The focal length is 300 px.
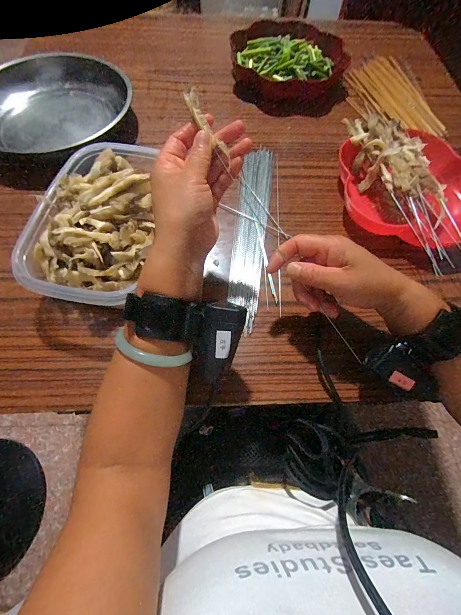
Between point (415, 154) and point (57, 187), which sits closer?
point (57, 187)

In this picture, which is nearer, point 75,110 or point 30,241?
point 30,241

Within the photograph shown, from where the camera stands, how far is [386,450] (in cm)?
31.1

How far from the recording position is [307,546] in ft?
0.677

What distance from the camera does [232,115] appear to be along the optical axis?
495 millimetres

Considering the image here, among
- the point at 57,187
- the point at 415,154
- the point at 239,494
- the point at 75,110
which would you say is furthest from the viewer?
the point at 75,110

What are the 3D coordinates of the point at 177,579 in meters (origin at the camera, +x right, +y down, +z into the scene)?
(-0.036, 0.185, 0.202)

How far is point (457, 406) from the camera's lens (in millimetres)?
292

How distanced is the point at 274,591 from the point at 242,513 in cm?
10.9

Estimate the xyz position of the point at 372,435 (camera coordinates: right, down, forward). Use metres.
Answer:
(0.154, 0.139, 0.321)

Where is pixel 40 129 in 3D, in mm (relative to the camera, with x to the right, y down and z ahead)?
(-305, -286, 476)

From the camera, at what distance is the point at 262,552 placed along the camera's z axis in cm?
19.9

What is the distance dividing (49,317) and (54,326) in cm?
1.3

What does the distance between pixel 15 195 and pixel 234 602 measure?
0.514 meters

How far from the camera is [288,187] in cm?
43.7

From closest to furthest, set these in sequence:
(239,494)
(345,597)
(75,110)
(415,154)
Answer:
1. (345,597)
2. (239,494)
3. (415,154)
4. (75,110)

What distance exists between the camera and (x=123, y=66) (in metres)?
0.562

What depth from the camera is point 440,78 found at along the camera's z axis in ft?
1.748

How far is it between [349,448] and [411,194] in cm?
32.0

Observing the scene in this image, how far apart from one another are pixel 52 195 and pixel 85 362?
0.188 meters

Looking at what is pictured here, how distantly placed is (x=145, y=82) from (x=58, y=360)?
1.682ft

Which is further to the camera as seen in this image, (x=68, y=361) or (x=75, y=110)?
(x=75, y=110)

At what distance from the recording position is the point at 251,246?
38.3 cm
